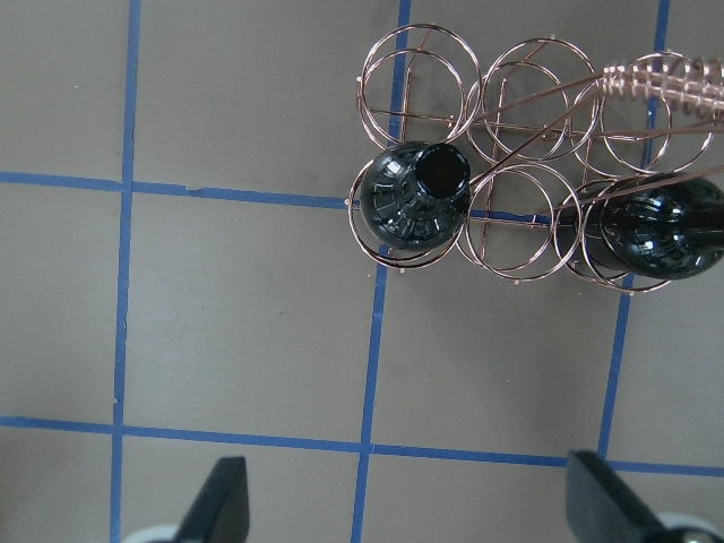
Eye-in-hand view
the basket near <662, 79> distance from lens: 17.3 cm
3D dist the point at <233, 200> to the basket near <662, 79>: 38.9 cm
distance from camera to the point at <298, 419>: 51.7 cm
d(the point at <643, 138>, the point at <527, 102>): 10.5 cm
